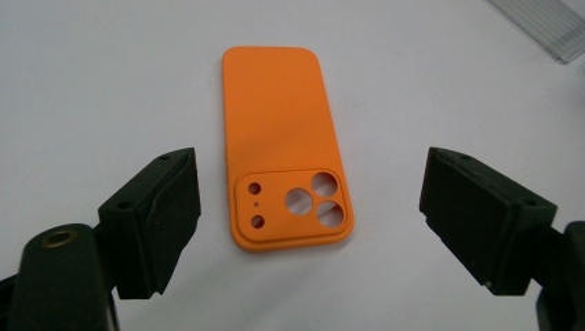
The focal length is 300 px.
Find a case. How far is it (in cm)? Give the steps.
Location: (282, 145)
Edges: (224, 151), (337, 141)
Size in the image = sqrt((337 - 224)^2 + (151 - 141)^2) = 113 px
True size ≈ 7.6 cm
Distance = focal length * true size / size in the image = 300 * 7.6 / 113 = 20.2 cm
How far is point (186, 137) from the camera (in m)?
0.20
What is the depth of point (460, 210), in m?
0.07
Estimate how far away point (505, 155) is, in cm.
24.2
